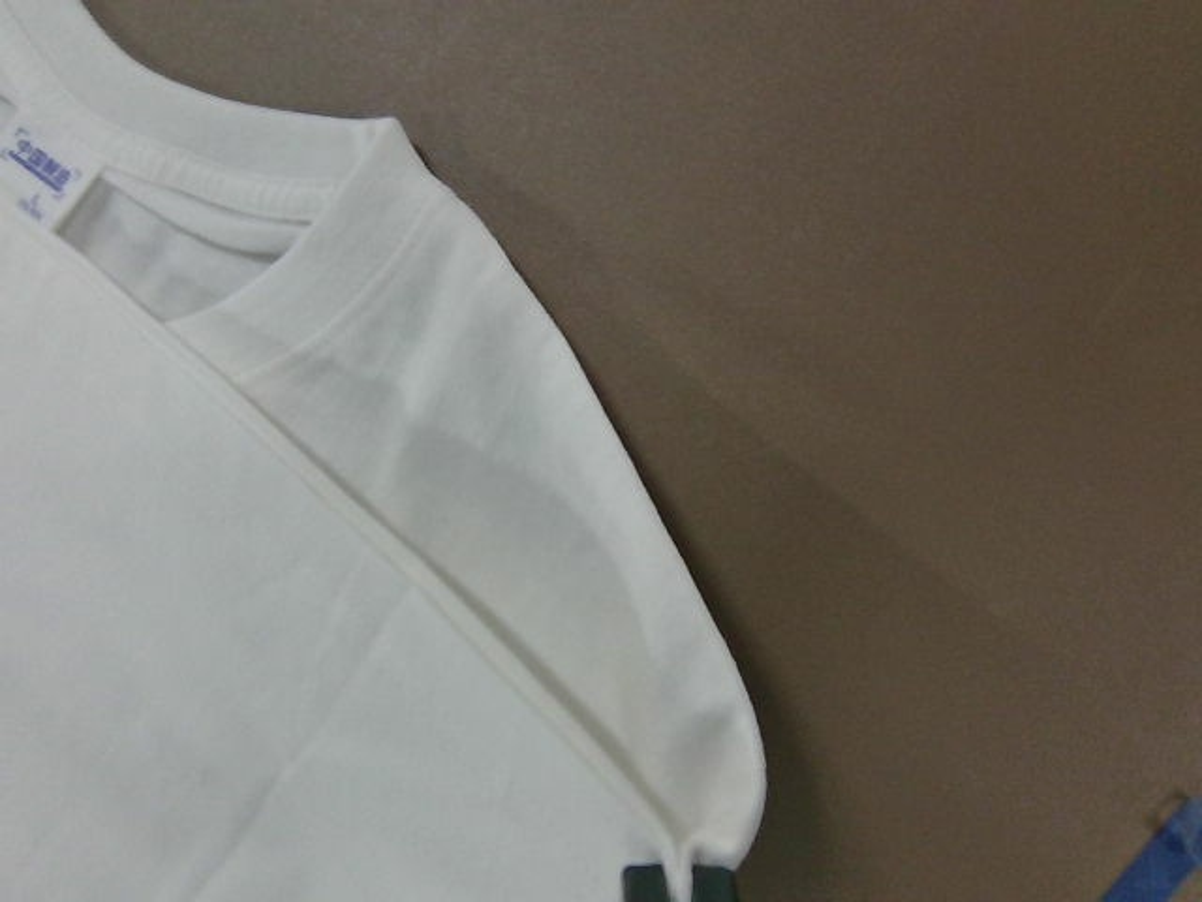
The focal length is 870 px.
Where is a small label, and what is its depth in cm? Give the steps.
Position in the image: (47, 170)
Edge pixels: (16, 205), (61, 136)
Apparent size = √((61 − 16)² + (205 − 136)²) = 82 px
Physical size ≈ 2.2 cm
Depth = focal length × physical size / apparent size = 870 × 2.2 / 82 = 23.3 cm
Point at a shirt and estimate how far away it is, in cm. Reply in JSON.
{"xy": [357, 628], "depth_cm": 20.2}
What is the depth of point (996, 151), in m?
0.19
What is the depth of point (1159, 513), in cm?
18.2
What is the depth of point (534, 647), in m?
0.19
